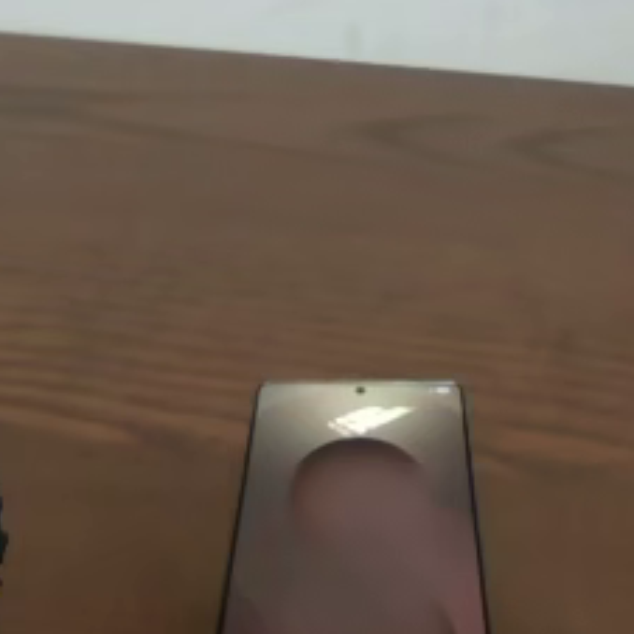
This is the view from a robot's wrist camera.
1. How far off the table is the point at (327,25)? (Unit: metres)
0.025 m
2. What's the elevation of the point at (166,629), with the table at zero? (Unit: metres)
0.000 m
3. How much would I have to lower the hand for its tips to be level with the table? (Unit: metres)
0.165 m
